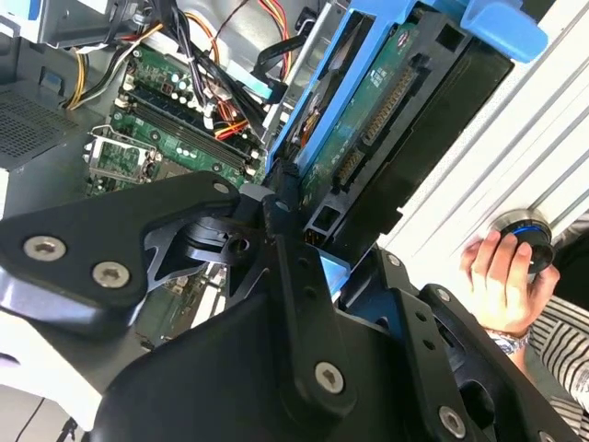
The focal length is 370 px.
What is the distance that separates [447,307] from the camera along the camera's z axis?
0.365ft

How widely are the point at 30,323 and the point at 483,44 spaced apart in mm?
110

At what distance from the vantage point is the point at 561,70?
0.36 m

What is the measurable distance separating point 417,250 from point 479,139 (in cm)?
15.7

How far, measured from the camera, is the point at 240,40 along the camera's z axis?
0.36 meters

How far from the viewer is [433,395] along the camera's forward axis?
0.07m

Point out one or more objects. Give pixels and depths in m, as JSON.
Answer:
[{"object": "round blue-topped knob", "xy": [531, 235], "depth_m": 0.418}]

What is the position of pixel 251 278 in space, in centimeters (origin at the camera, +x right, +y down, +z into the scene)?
(-1.2, 1.7, 10.4)

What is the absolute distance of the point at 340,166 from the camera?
0.370 ft

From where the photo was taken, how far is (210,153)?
1.323 feet

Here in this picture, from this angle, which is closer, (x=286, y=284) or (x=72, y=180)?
(x=286, y=284)

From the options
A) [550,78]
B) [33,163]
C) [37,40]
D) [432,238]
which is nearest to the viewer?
[37,40]

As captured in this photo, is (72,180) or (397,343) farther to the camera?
(72,180)

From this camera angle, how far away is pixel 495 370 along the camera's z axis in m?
0.09

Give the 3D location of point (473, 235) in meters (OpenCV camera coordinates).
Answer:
(0.231, 0.020, 0.464)

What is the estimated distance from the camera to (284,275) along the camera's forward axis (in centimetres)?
8.2

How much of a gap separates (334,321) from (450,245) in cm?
44.4
